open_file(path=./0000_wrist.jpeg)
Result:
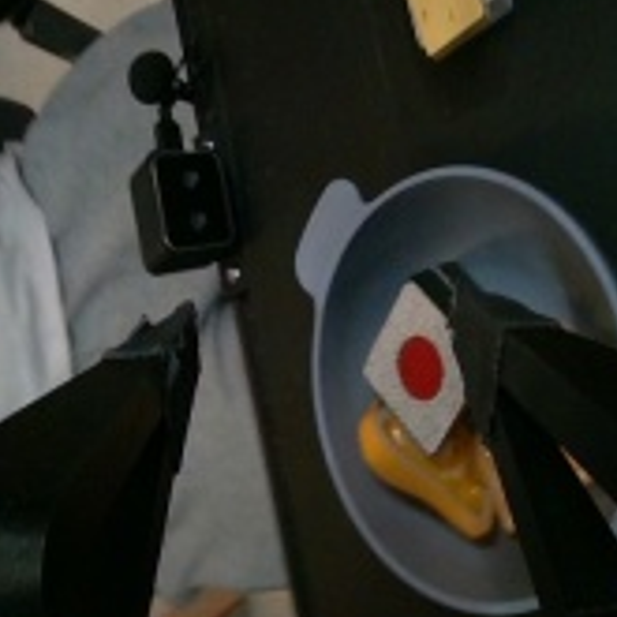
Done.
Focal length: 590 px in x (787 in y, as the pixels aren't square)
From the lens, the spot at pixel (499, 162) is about 25 centimeters away.
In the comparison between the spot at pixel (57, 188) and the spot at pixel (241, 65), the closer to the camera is the spot at pixel (241, 65).
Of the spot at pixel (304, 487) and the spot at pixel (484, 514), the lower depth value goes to the spot at pixel (484, 514).
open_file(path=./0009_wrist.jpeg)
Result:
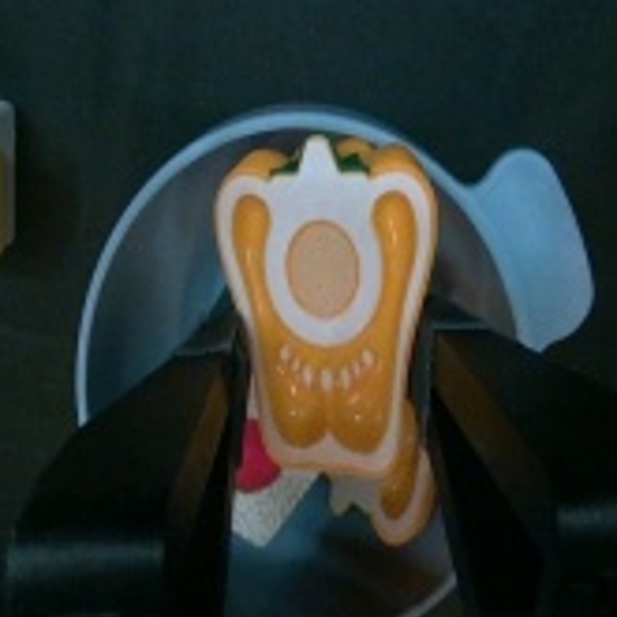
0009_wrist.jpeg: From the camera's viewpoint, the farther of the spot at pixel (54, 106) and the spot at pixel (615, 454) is the spot at pixel (54, 106).
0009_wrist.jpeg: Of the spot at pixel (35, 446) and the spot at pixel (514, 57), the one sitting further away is the spot at pixel (35, 446).
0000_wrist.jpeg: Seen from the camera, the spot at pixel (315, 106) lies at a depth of 29 centimeters.
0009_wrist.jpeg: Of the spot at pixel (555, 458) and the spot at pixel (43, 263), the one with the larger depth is the spot at pixel (43, 263).
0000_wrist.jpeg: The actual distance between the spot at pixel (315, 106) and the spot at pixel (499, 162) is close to 10 centimeters.
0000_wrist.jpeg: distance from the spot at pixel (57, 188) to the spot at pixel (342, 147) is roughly 25 centimeters
